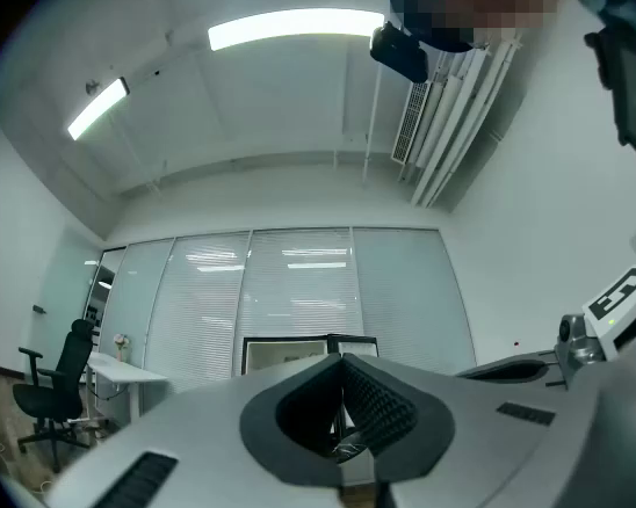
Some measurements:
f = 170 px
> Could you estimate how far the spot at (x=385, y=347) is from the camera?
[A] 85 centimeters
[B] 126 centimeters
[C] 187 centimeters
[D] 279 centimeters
B
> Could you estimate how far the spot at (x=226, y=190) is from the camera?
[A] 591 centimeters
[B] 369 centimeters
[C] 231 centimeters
C
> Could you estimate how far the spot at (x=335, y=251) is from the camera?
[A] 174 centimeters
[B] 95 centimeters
A
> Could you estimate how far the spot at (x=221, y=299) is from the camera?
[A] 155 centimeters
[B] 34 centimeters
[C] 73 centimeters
A
